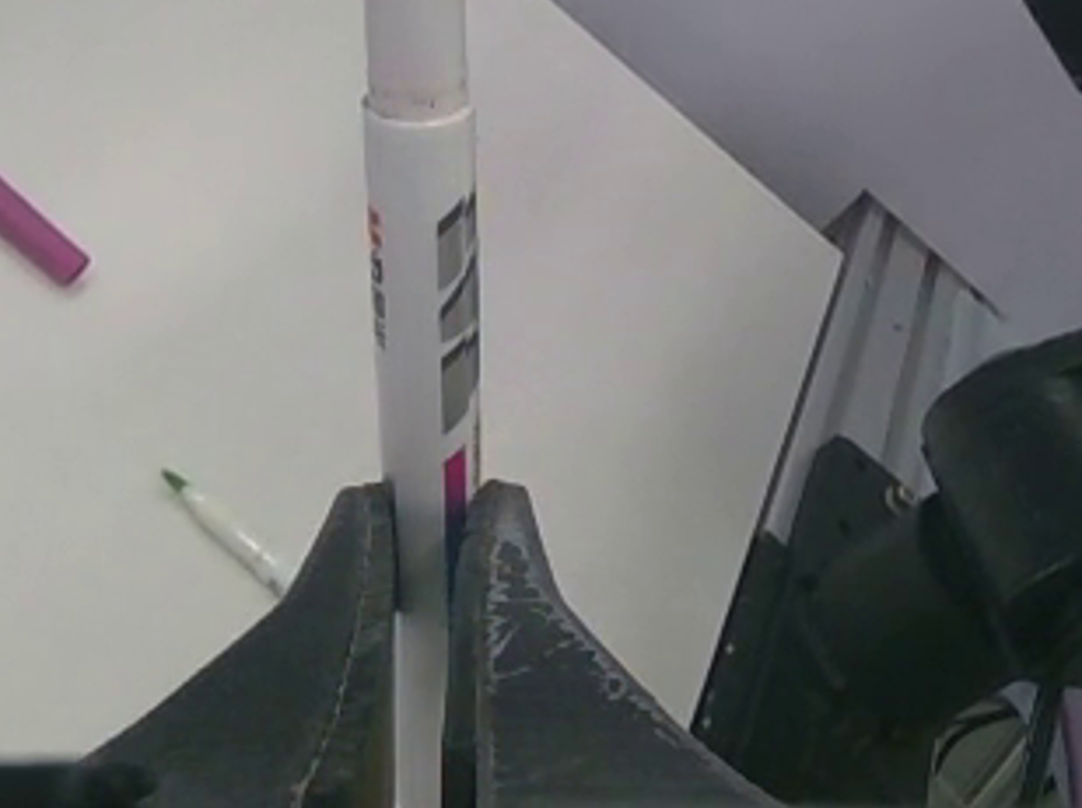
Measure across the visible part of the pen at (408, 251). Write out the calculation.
Actual size ~ 1.0 cm
Edges: (369, 253), (477, 250)
Apparent size = sqrt((477 - 369)**2 + (253 - 250)**2) = 108 px
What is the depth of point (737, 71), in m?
0.692
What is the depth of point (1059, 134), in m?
0.656
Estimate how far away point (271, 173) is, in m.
0.462
